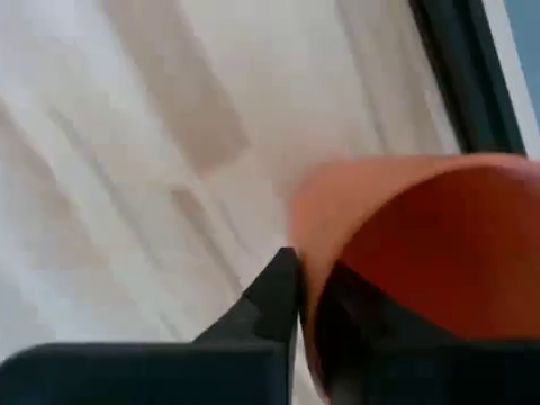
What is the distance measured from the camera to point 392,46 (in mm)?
176

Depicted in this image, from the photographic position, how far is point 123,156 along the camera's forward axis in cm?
16.9

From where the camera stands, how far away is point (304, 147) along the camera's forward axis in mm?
180

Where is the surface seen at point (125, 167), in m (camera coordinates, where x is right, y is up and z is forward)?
(-0.068, 0.017, 0.170)

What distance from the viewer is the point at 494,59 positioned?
0.581 feet

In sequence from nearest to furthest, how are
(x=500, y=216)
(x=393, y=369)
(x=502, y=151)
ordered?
(x=393, y=369), (x=500, y=216), (x=502, y=151)

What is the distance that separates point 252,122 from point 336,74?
4.6 centimetres

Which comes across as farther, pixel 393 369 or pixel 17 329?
pixel 17 329

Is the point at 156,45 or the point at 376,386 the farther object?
the point at 156,45

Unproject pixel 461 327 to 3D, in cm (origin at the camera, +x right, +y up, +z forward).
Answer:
(6.4, -4.2, 12.0)

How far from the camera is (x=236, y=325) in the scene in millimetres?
61

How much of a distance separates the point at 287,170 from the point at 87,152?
0.094 m

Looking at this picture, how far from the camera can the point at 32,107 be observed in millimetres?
160

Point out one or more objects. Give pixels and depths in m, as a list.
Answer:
- orange cup (452, 270): 0.134 m

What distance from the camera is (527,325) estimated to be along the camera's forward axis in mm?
107

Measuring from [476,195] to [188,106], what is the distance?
0.124 metres

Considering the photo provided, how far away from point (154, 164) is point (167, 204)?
2.0cm

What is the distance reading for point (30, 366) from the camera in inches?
1.35
